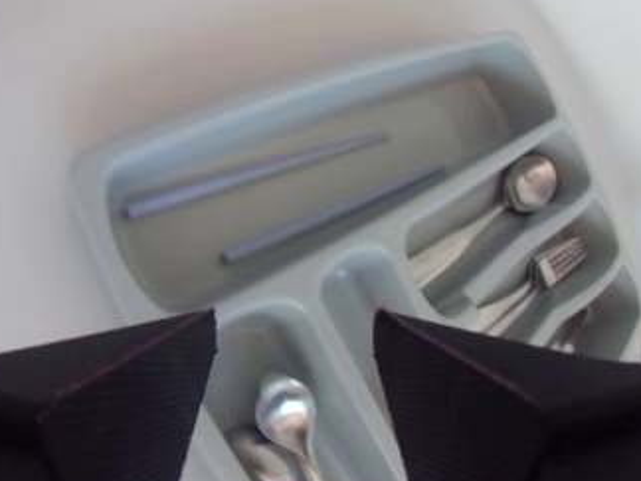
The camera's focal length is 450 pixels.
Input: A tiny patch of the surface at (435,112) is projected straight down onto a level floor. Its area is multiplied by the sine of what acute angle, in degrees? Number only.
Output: 89
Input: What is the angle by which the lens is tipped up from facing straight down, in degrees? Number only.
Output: 33
